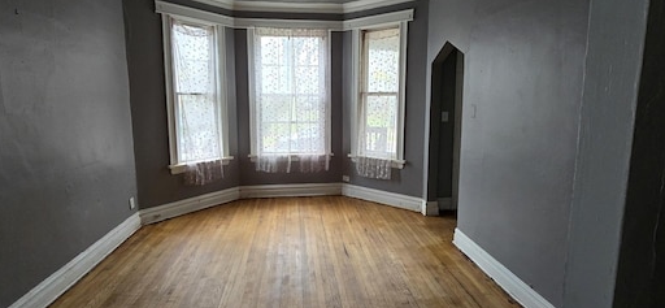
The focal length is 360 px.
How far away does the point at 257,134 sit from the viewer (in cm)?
464

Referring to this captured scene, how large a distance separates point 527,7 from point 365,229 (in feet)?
8.00

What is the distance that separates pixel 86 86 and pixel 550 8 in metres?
3.34

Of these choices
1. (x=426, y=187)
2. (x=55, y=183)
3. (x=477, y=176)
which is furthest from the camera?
(x=426, y=187)

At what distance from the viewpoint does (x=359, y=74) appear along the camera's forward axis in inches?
177

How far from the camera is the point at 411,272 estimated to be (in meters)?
2.84

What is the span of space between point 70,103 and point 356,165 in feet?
10.5

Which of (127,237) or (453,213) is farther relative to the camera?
(453,213)

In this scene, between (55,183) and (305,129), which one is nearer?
(55,183)

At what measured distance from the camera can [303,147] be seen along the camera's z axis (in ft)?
15.7

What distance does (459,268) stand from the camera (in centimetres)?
293

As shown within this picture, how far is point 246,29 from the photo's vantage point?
4.38m

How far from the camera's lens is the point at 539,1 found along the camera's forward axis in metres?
2.19

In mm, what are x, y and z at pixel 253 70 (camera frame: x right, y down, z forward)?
(-1001, -1057, 4458)

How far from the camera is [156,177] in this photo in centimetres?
380

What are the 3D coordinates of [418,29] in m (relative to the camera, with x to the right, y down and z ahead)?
(0.98, -1.42, 4.03)

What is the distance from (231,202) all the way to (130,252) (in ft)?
5.26

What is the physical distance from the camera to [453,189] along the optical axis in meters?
4.32

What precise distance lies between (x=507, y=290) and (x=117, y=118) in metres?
3.54

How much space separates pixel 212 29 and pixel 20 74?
2.33 meters

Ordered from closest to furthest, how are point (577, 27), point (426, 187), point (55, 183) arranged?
point (577, 27)
point (55, 183)
point (426, 187)

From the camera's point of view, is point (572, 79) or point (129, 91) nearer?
point (572, 79)

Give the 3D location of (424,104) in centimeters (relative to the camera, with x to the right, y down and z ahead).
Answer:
(104, -57, 409)
